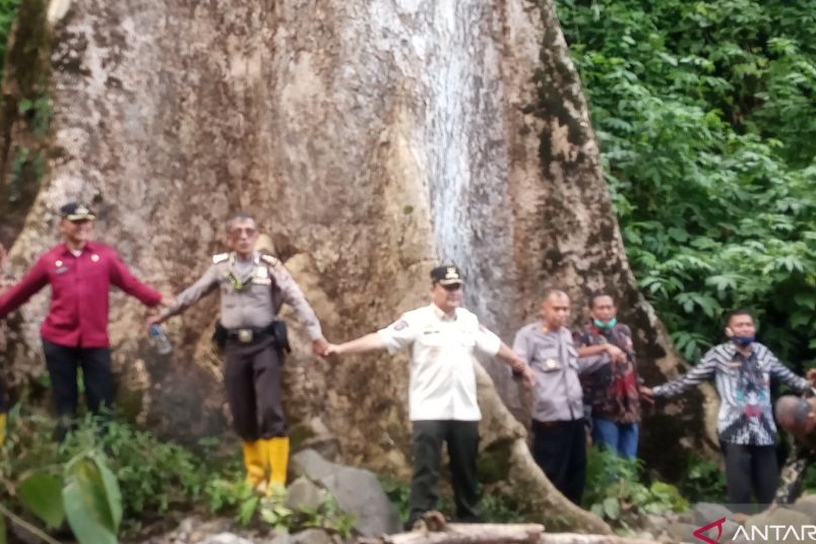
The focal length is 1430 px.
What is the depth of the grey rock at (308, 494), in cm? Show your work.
Opposite edges: (286, 494), (325, 494)
Real size ≈ 19.5 cm
Size in pixels = 325 - 286 = 39 px
Depth = focal length × real size / size in pixels = 1430 × 19.5 / 39 = 715.0 cm
